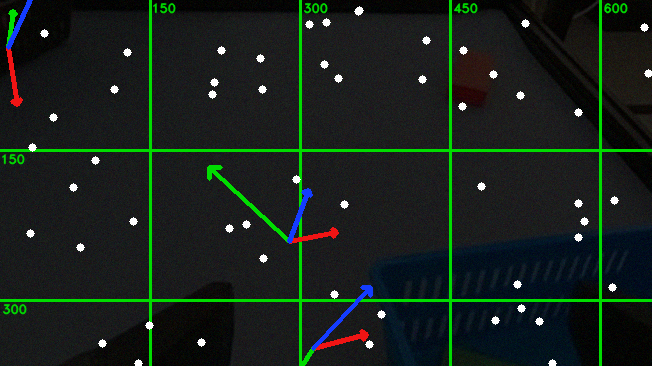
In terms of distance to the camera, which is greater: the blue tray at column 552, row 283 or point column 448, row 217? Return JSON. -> {"answer": "point column 448, row 217"}
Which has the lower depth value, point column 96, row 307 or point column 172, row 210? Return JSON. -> {"answer": "point column 96, row 307"}
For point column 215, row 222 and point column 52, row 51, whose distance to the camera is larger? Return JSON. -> {"answer": "point column 52, row 51"}
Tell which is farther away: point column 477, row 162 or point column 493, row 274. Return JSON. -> {"answer": "point column 477, row 162"}
